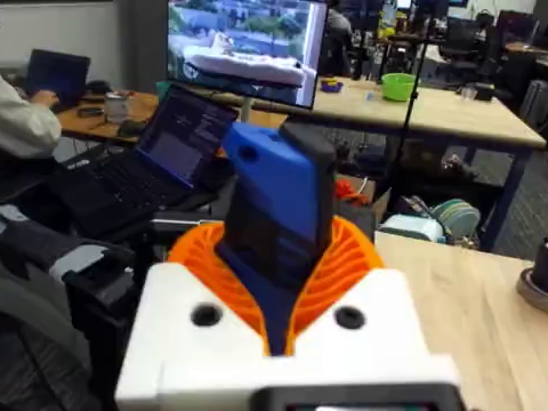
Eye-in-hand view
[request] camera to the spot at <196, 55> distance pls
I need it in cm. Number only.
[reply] 181
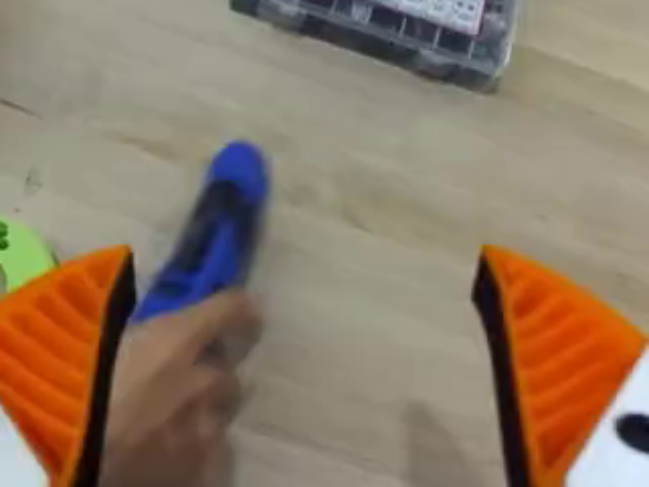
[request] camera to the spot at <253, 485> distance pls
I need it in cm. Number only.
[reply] 47
